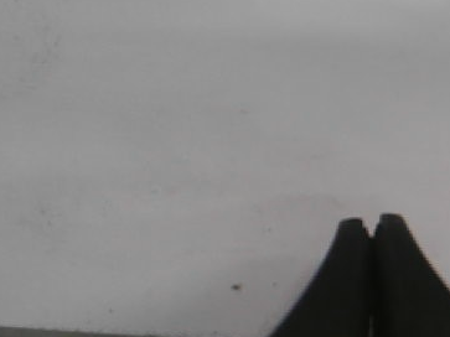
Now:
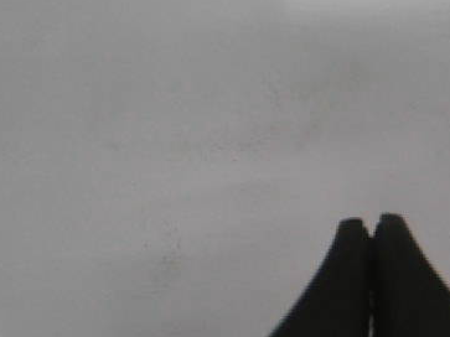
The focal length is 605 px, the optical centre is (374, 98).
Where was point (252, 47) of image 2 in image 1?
out of view
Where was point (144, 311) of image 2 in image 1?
[2, 124]
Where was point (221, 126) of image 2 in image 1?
out of view
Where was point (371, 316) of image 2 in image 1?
on the gripper
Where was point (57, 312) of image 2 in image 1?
out of view
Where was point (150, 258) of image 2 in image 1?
[20, 63]
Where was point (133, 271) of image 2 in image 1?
out of view
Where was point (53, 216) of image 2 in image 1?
out of view
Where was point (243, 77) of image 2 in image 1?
out of view
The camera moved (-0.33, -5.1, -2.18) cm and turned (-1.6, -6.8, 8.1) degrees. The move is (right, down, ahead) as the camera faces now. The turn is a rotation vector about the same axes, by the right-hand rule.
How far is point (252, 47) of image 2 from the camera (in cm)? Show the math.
Match in image 1: out of view, so can't triangulate
Depth ≈ 19.1 cm
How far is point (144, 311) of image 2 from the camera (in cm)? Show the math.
Match in image 1: (2, 124)
Lens distortion: too large to triangulate
Depth ≈ 18.6 cm
